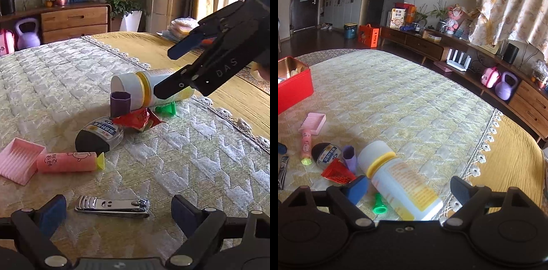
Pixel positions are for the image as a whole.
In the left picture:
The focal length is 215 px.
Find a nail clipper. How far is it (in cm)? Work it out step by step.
Pixel: (112, 207)
Endpoints: (76, 203), (149, 208)
Span in pixels = sqrt((149 - 76)^2 + (208 - 203)^2) = 73 px
True span: about 5.6 cm
Distance = focal length * true span / span in pixels = 215 * 5.6 / 73 = 16.5 cm
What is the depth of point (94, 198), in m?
0.16
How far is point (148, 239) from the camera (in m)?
0.14
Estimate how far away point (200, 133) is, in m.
0.23
